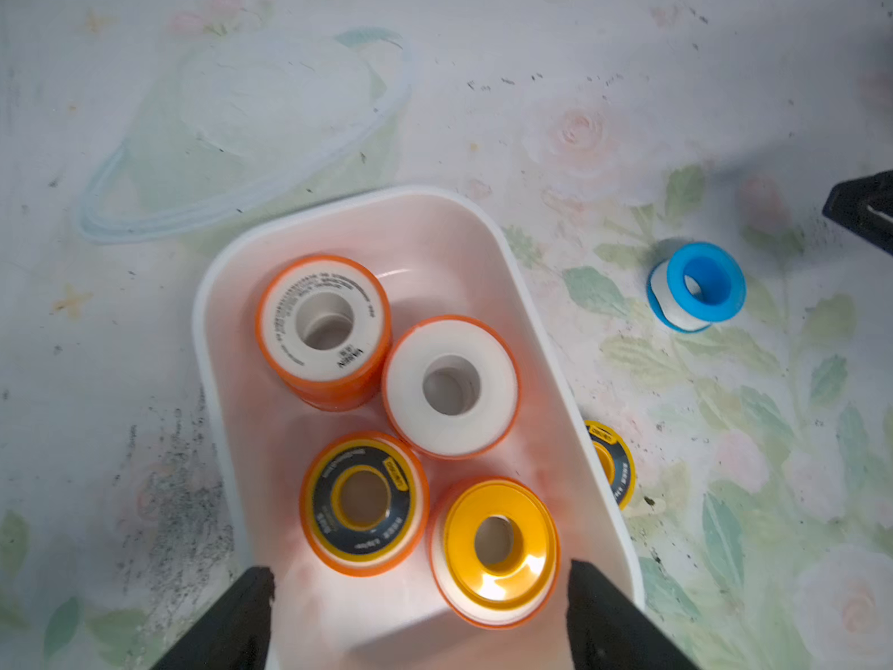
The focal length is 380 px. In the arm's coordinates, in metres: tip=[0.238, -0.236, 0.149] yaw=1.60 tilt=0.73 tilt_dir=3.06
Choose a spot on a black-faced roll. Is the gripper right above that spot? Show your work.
Black-faced roll: at (365, 502)
Spot straight below the gripper: (399, 513)
Offset right in the image: about -0.018 m
Offset up in the image: about 0.005 m
Image right, in the arm's axes = (cos(yaw), sin(yaw)) = (cos(1.60), sin(1.60)) = (-0.029, 1.000)
Image up, in the arm's axes = (-sin(yaw), cos(yaw)) = (-1.000, -0.029)
Move = offset right * image right + offset up * image up = -0.018 * (-0.029, 1.000) + 0.005 * (-1.000, -0.029) = (-0.004, -0.018) m
Target = tip + move = (0.238, -0.236) + (-0.004, -0.018) = (0.234, -0.254) m
Length of the move = sqrt((-0.004)^2 + (-0.018)^2) = 0.018 m
Lined up (within 0.02 m)? 0.018 < 0.02, so yes
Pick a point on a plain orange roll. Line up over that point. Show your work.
Plain orange roll: at (452, 386)
Spot straight below the gripper: (399, 513)
Offset right in the image: about 0.032 m
Offset up in the image: about 0.062 m
Image right, in the arm's axes = (cos(yaw), sin(yaw)) = (cos(1.60), sin(1.60)) = (-0.029, 1.000)
Image up, in the arm's axes = (-sin(yaw), cos(yaw)) = (-1.000, -0.029)
Move = offset right * image right + offset up * image up = 0.032 * (-0.029, 1.000) + 0.062 * (-1.000, -0.029) = (-0.063, 0.030) m
Target = tip + move = (0.238, -0.236) + (-0.063, 0.030) = (0.175, -0.206) m
Length of the move = sqrt((-0.063)^2 + 0.030^2) = 0.070 m
Already lined up (within 0.02 m)? 0.070 >= 0.02, so no
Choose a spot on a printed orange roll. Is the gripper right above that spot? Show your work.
Printed orange roll: at (324, 331)
Spot straight below the gripper: (399, 513)
Offset right in the image: about -0.043 m
Offset up in the image: about 0.090 m
Image right, in the arm's axes = (cos(yaw), sin(yaw)) = (cos(1.60), sin(1.60)) = (-0.029, 1.000)
Image up, in the arm's axes = (-sin(yaw), cos(yaw)) = (-1.000, -0.029)
Move = offset right * image right + offset up * image up = -0.043 * (-0.029, 1.000) + 0.090 * (-1.000, -0.029) = (-0.089, -0.046) m
Target = tip + move = (0.238, -0.236) + (-0.089, -0.046) = (0.149, -0.282) m
Length of the move = sqrt((-0.089)^2 + (-0.046)^2) = 0.100 m
Lined up (within 0.02 m)? 0.100 >= 0.02, so no
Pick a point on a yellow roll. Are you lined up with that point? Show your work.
Yellow roll: at (495, 553)
Spot straight below the gripper: (399, 513)
Offset right in the image: about 0.052 m
Offset up in the image: about -0.022 m
Image right, in the arm's axes = (cos(yaw), sin(yaw)) = (cos(1.60), sin(1.60)) = (-0.029, 1.000)
Image up, in the arm's axes = (-sin(yaw), cos(yaw)) = (-1.000, -0.029)
Move = offset right * image right + offset up * image up = 0.052 * (-0.029, 1.000) + (-0.022) * (-1.000, -0.029) = (0.020, 0.053) m
Target = tip + move = (0.238, -0.236) + (0.020, 0.053) = (0.258, -0.183) m
Length of the move = sqrt(0.020^2 + 0.053^2) = 0.057 m
Lined up (within 0.02 m)? 0.057 >= 0.02, so no
